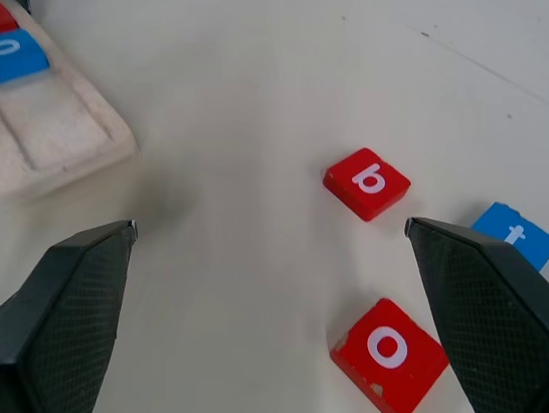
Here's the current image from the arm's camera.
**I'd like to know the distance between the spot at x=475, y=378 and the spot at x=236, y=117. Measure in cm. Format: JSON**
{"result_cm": 17.4}

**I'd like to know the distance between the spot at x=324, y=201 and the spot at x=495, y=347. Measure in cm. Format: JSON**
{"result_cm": 12.2}

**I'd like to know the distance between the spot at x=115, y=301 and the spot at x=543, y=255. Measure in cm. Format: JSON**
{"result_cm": 17.3}

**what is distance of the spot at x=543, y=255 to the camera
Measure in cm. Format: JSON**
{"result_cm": 17.3}

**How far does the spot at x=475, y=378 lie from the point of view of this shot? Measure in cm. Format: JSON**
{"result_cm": 7.6}

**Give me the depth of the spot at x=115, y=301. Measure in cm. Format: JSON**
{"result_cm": 8.6}

